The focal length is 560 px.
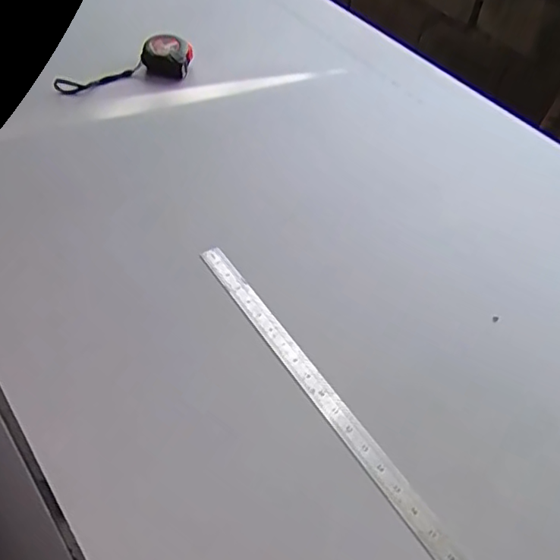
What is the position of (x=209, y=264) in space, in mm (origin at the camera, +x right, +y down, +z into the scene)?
(-94, -21, 751)

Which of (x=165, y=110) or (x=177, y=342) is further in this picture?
(x=165, y=110)

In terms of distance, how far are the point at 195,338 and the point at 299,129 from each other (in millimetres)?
519

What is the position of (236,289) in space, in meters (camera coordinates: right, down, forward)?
(-0.056, 0.012, 0.720)

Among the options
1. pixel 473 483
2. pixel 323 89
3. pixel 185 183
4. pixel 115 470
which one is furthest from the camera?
pixel 323 89

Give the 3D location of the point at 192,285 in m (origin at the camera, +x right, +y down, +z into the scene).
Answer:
(-0.116, 0.008, 0.742)

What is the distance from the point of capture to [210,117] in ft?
3.367

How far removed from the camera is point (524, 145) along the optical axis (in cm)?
102.9

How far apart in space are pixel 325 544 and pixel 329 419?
0.404 feet

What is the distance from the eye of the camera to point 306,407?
0.620 m

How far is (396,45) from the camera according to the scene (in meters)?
1.225

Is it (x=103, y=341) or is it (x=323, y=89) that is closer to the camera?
(x=103, y=341)

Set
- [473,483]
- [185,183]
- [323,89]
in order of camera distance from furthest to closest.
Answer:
1. [323,89]
2. [185,183]
3. [473,483]

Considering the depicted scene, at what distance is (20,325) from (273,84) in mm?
636

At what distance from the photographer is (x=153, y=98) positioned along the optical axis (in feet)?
3.403

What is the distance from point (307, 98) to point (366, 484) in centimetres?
75.1

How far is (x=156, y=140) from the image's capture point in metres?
1.003

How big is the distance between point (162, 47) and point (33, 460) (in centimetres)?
79.6

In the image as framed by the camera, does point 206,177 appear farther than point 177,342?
Yes

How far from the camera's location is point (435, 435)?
2.335ft

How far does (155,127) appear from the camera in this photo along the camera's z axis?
101.3 cm

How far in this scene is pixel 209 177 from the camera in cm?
98.4

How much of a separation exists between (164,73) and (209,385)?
0.671 meters
